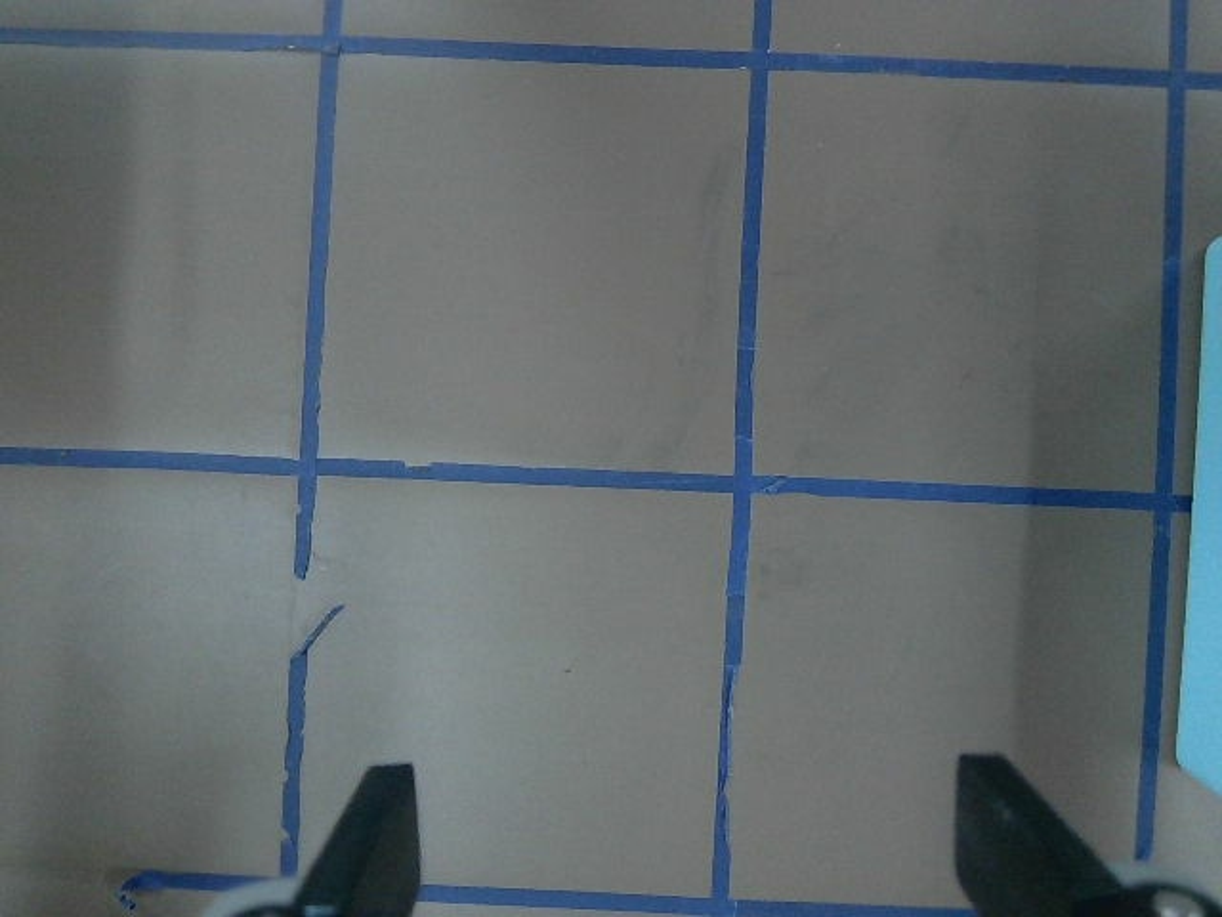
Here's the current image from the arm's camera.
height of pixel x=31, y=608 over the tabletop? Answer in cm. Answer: 0.0 centimeters
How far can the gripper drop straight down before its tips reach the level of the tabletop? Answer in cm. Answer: 33.9 centimeters
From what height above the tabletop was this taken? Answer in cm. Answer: 49.9 centimeters
